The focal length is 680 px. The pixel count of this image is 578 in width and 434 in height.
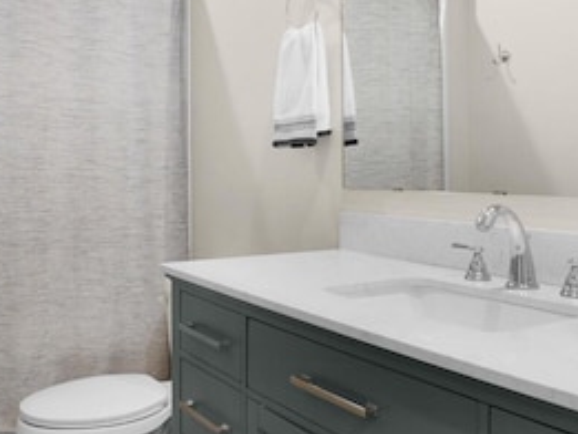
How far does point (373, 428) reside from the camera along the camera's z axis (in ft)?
3.64

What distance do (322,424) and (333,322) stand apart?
196mm

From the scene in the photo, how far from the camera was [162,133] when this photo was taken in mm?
2603

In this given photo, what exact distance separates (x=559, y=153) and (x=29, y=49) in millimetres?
1743

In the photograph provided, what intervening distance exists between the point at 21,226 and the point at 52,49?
64 centimetres

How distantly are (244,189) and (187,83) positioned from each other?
566 millimetres

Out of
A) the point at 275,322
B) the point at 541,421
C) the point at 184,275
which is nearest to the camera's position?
the point at 541,421

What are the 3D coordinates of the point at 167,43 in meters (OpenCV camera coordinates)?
(-0.48, -0.69, 2.59)

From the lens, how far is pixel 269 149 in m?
2.27

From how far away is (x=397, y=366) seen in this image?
1.06 meters

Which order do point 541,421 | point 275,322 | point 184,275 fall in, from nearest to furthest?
point 541,421, point 275,322, point 184,275

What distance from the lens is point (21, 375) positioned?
7.85ft

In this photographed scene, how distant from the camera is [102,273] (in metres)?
2.51

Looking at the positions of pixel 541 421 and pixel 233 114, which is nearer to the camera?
pixel 541 421

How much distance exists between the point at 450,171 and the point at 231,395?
0.73 metres

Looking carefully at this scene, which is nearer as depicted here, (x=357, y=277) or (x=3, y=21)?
(x=357, y=277)

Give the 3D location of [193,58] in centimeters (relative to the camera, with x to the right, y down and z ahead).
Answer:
(-38, -63, 264)

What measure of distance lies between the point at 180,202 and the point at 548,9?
1603mm

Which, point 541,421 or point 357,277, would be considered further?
point 357,277

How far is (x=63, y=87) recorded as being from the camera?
7.75ft

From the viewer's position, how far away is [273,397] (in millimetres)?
1328

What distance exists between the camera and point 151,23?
100 inches

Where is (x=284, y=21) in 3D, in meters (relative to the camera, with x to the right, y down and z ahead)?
(-0.02, -0.63, 2.15)
